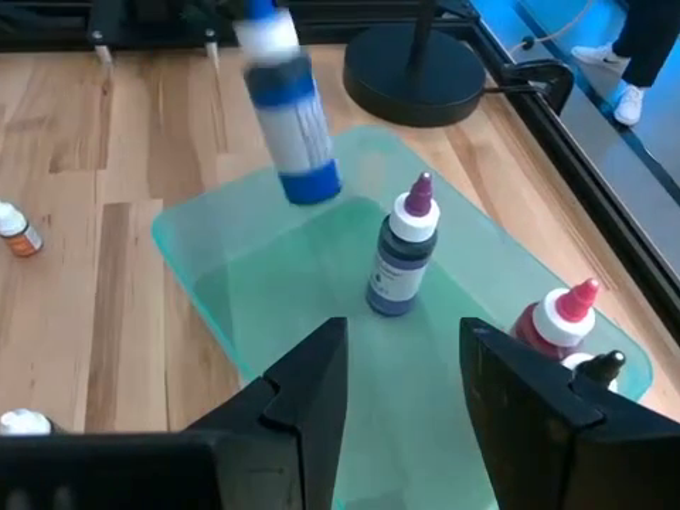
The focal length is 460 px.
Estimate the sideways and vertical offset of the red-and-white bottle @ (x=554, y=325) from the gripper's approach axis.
right by 83 mm, down by 55 mm
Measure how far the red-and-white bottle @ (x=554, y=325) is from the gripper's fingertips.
144 mm
